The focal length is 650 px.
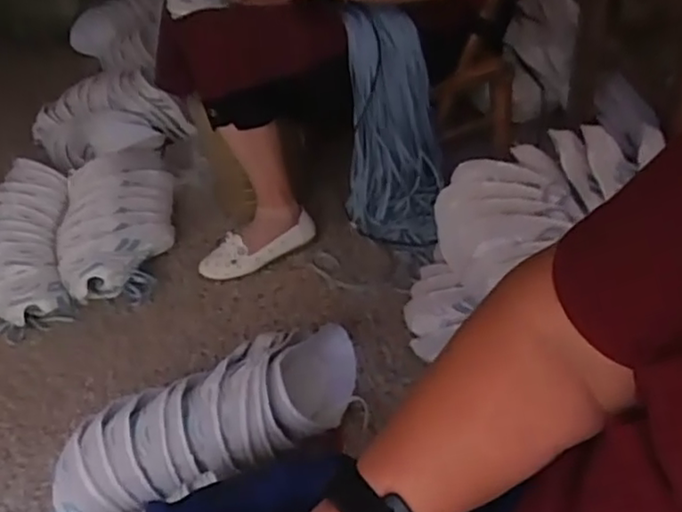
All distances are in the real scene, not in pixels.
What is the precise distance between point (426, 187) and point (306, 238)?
0.250 meters

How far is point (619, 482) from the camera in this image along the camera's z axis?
30.6 centimetres

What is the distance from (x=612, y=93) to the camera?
4.113 feet

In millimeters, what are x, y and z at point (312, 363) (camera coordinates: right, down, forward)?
(-44, 163, 982)

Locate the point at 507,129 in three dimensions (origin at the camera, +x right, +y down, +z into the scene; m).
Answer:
(0.328, -0.250, 1.315)

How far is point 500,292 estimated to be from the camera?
14.53 inches

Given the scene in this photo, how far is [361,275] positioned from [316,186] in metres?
0.295

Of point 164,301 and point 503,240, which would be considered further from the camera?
point 164,301

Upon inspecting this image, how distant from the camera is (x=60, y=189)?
1347mm

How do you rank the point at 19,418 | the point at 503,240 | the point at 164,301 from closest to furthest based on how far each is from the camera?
the point at 503,240 < the point at 19,418 < the point at 164,301

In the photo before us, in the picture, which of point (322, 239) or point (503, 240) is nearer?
point (503, 240)

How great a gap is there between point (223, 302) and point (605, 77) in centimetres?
79.9

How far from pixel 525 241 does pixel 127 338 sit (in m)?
0.735

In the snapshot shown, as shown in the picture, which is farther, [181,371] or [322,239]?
[322,239]

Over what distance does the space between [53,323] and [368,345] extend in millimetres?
599

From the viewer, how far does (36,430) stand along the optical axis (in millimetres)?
1049

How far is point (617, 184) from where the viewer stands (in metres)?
0.934

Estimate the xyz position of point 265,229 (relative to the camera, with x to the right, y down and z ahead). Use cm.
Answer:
(-14.2, -5.0, 123.4)

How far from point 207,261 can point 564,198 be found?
0.675m

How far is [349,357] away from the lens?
3.446 feet

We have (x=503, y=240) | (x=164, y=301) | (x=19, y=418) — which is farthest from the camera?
(x=164, y=301)

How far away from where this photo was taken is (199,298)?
1.222m

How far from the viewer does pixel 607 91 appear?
125.3 cm
